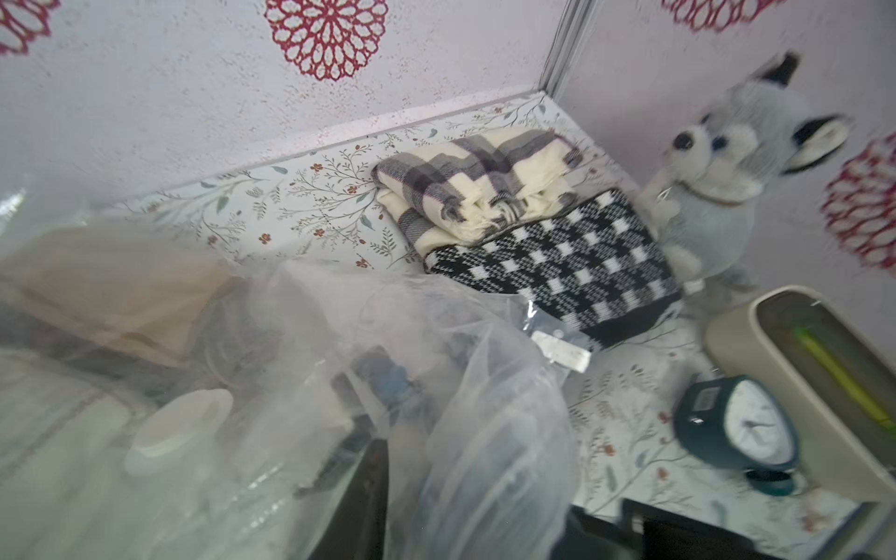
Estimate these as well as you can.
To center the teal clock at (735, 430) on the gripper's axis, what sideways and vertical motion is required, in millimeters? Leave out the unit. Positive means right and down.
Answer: 294, 169
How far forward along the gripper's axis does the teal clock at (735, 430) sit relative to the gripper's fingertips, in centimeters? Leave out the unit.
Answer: 14
